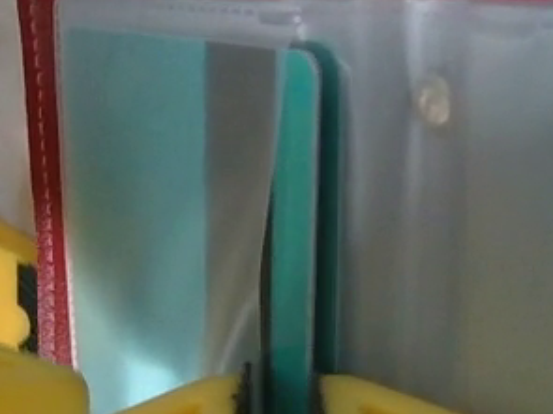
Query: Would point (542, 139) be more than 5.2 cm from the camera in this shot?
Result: yes
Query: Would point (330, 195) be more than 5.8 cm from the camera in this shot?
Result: yes
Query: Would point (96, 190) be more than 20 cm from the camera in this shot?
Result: no
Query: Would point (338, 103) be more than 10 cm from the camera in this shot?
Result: no
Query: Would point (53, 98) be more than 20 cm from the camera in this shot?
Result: no
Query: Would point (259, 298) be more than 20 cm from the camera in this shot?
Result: no
